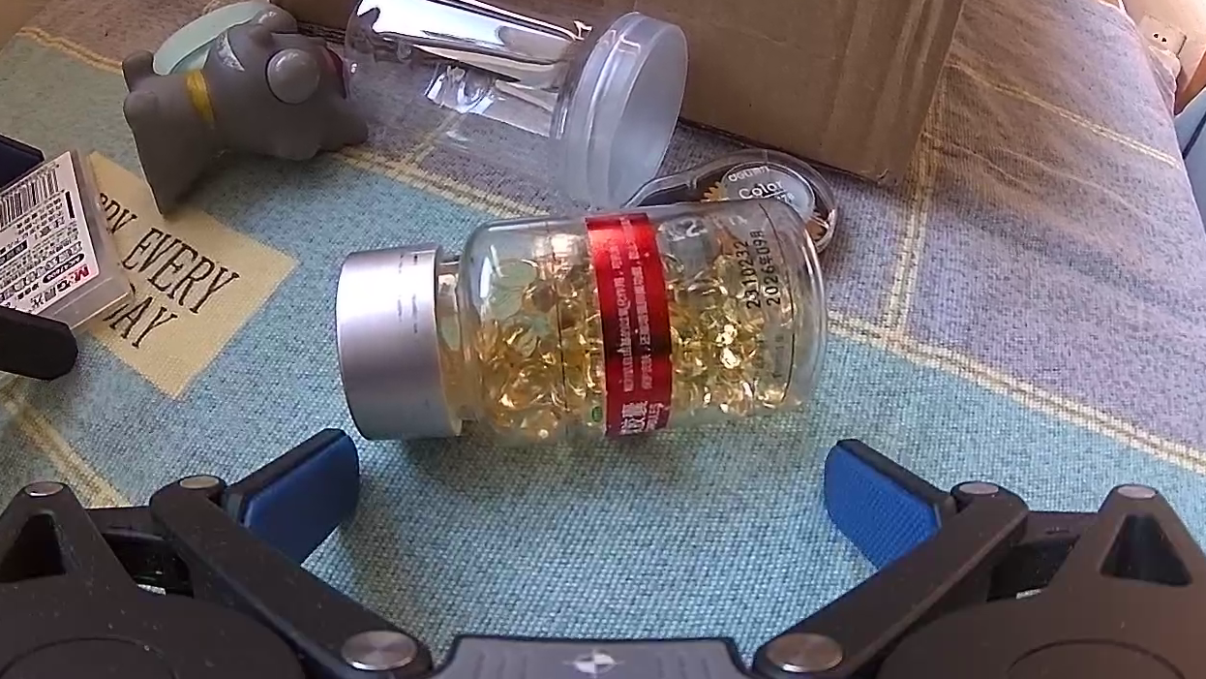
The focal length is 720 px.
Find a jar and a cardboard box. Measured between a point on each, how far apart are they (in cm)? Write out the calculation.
Jar: pixel (668, 316), depth ≈ 13.0 cm
Cardboard box: pixel (819, 1), depth ≈ 17.1 cm
Gap across the image ≈ 9.0 cm
Depth gap = 17.1 - 13.0 = 4.1 cm
Distance = √(gap across the image² + depth gap²) = √(9.0² + 4.1²) = 9.9 cm
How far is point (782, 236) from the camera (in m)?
0.138
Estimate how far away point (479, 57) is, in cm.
18.3
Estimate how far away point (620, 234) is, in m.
0.136
